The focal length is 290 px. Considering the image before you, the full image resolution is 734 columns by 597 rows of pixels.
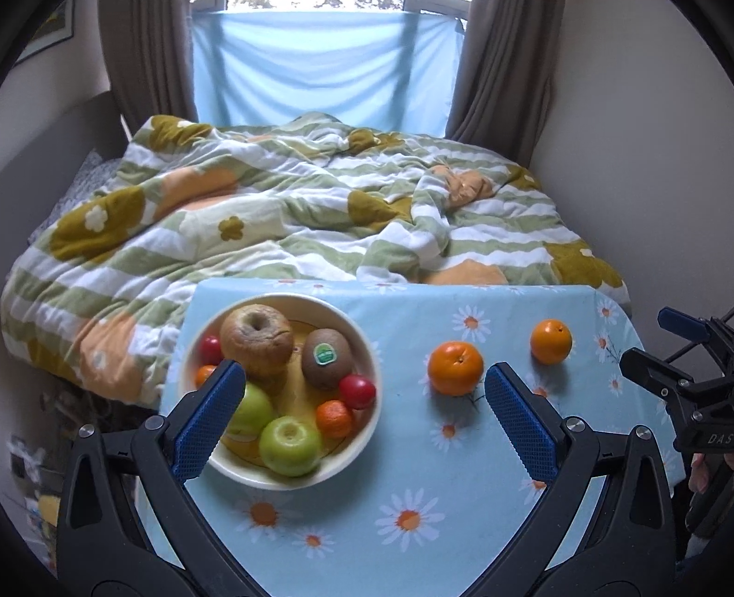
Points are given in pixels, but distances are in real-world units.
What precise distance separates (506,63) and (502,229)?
0.859m

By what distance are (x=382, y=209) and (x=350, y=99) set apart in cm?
88.3

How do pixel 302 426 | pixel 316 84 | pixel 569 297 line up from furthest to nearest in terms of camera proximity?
pixel 316 84, pixel 569 297, pixel 302 426

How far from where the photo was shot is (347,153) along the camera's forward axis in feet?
3.117

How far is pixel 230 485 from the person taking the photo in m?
0.206

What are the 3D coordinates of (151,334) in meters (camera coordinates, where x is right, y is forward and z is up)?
(-0.445, 0.468, -0.083)

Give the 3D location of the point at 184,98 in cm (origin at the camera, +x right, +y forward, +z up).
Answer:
(-84.9, 87.0, 90.5)

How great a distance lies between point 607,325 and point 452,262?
388mm

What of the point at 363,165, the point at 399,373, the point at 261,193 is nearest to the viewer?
the point at 399,373

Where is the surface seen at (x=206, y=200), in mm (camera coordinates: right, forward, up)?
(-441, 660, 262)

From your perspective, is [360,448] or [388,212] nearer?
[360,448]

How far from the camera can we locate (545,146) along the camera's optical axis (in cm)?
100.5

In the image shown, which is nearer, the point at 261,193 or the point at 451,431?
the point at 451,431

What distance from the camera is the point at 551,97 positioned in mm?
861

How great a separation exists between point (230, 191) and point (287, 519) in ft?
2.603

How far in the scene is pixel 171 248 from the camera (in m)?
0.570

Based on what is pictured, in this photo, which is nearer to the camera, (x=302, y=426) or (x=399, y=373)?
(x=302, y=426)

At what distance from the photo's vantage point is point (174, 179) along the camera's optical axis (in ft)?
1.979

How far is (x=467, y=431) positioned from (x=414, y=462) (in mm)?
65

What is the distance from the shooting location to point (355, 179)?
0.845m

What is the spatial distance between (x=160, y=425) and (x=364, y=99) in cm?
148.8

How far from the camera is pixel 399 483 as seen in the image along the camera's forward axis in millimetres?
228

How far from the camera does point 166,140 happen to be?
2.177 feet
